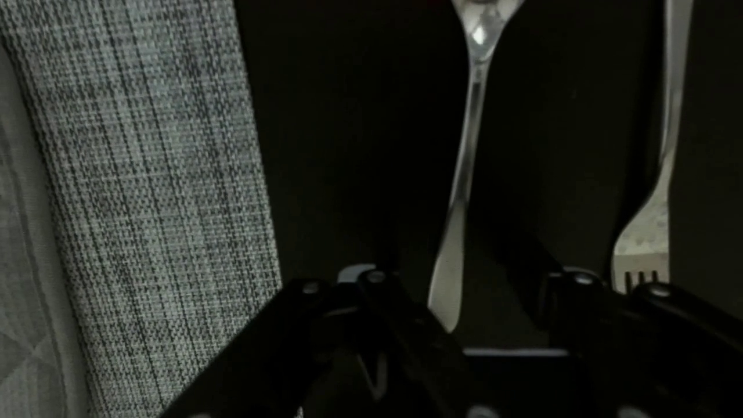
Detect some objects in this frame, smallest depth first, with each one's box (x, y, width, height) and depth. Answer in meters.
- silver spoon: [428, 0, 96, 333]; 0.149 m
- gray quilted cloth: [0, 0, 280, 417]; 0.161 m
- silver fork: [612, 0, 81, 294]; 0.171 m
- gray quilted cloth: [0, 48, 87, 370]; 0.187 m

